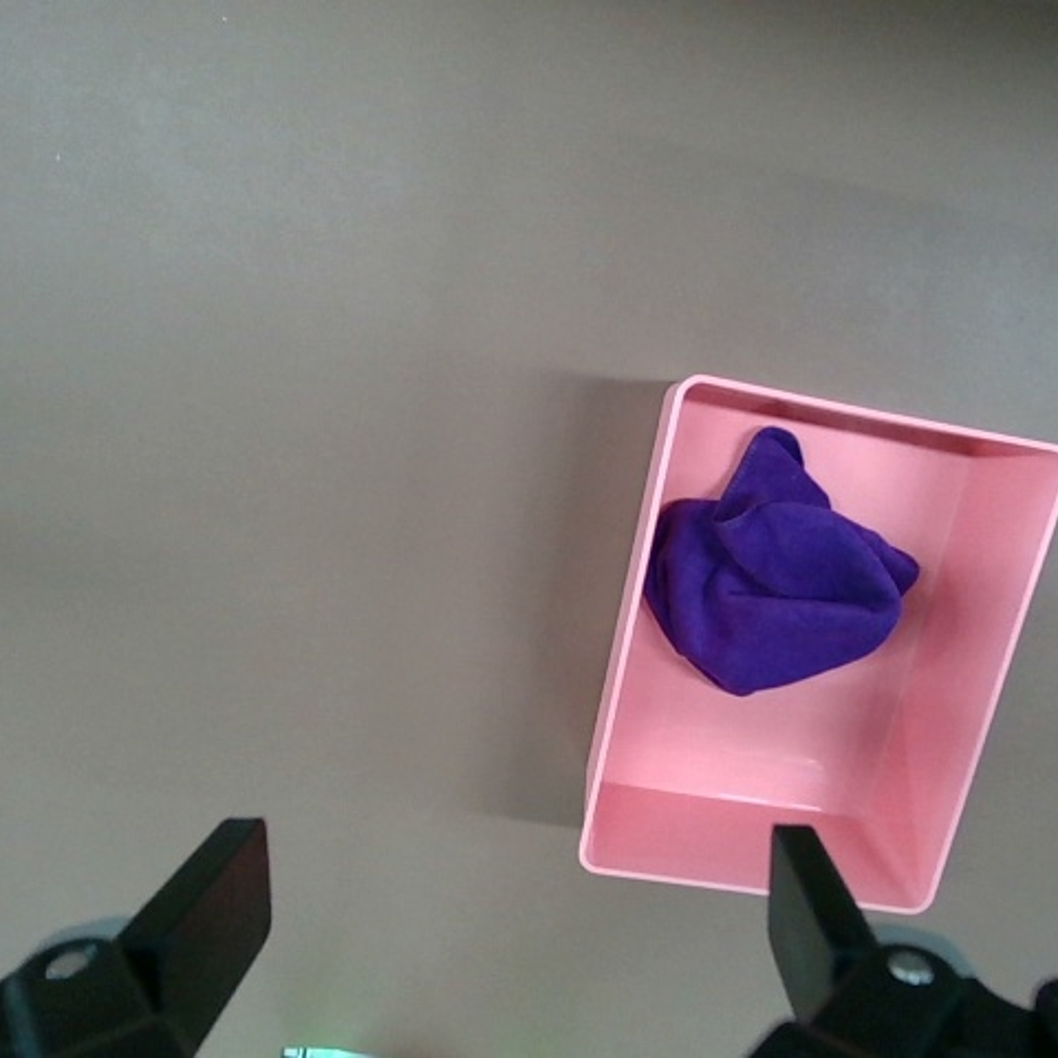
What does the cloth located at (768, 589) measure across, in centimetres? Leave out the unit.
15.0
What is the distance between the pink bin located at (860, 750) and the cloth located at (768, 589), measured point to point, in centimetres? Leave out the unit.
16.9
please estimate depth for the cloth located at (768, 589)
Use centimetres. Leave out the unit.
57.4
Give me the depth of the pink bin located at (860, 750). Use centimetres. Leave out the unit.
64.4
